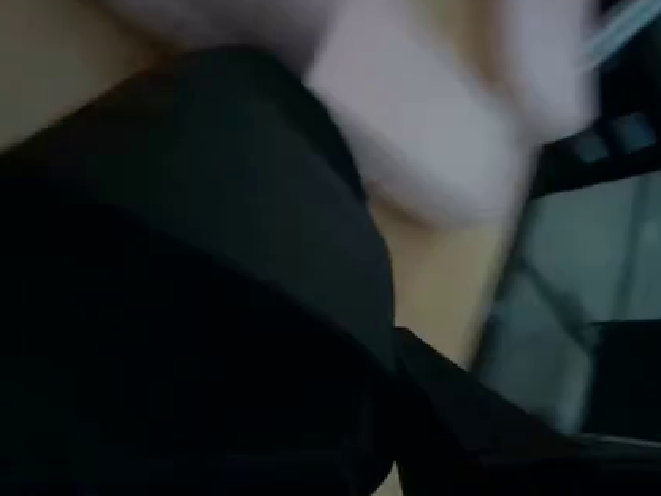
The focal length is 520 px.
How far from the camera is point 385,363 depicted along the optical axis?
8.9 centimetres

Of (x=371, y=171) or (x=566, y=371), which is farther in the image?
(x=566, y=371)

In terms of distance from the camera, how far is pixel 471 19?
1.037 ft

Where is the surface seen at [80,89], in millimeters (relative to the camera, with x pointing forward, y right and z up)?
(164, -80, 50)

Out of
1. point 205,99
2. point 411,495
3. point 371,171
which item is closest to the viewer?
point 411,495

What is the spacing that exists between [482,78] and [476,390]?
0.273 meters

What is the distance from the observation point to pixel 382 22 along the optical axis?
0.224 m

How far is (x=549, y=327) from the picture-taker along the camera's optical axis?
180.5cm

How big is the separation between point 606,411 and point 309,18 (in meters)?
1.983

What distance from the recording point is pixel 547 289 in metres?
1.826

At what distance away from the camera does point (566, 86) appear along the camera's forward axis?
31.7cm

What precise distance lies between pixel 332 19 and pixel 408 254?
0.111 meters

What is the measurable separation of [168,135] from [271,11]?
10.6 cm

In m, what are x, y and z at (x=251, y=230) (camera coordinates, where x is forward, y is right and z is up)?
(0.088, -0.014, 0.003)

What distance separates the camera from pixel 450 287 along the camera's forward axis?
0.271 meters

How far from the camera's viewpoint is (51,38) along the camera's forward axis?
161 millimetres

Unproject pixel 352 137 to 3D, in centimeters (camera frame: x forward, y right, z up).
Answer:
(20.7, 0.9, 4.4)

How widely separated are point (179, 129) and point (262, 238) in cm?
2.7

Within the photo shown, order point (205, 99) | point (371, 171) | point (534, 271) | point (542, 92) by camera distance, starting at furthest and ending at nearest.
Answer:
point (534, 271) > point (542, 92) > point (371, 171) > point (205, 99)

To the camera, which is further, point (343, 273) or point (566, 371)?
point (566, 371)

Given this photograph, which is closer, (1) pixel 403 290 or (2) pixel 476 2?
(1) pixel 403 290

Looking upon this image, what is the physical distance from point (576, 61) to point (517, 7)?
0.196ft

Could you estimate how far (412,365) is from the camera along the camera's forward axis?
0.084m
